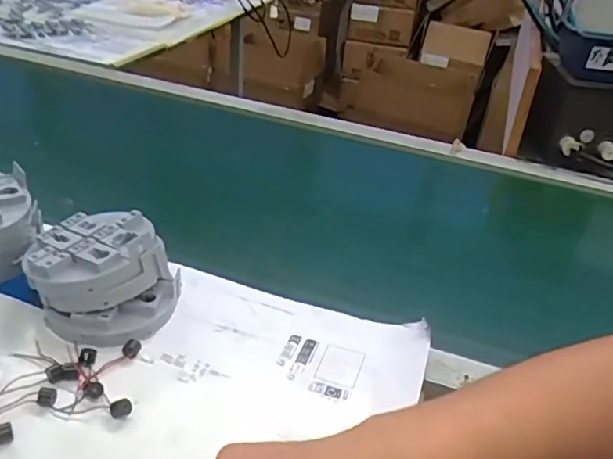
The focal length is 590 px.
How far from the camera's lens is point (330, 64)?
2.552 m

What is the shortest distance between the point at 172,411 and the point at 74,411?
0.065 meters

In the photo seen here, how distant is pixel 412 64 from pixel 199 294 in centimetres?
204.1

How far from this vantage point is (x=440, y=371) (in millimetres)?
472

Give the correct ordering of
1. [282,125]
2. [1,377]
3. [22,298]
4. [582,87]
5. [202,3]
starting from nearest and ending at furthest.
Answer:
[1,377]
[22,298]
[582,87]
[282,125]
[202,3]

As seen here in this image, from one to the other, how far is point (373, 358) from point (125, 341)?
19.1 centimetres

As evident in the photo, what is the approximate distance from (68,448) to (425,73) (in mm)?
2231

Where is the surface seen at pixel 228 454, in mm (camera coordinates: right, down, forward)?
(-39, 113, 295)

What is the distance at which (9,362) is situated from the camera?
16.68 inches

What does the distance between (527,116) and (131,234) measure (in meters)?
0.631

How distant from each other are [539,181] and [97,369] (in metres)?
0.624

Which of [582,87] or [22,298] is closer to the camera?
[22,298]

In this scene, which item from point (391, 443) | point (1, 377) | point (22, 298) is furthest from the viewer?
point (22, 298)

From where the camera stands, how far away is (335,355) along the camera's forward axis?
0.466 m

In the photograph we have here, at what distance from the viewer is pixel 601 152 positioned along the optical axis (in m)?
0.812

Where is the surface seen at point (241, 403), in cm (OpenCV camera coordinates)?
(-4.6, 12.3, 41.7)

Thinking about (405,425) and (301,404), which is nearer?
(405,425)

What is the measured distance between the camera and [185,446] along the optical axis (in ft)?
1.265

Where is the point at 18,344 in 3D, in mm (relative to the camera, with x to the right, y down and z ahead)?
(-221, 88, 447)

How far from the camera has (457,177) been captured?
33.28 inches

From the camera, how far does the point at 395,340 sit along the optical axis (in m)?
0.471

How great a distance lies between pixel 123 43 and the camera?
3.627 feet

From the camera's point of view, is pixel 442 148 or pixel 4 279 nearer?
pixel 4 279
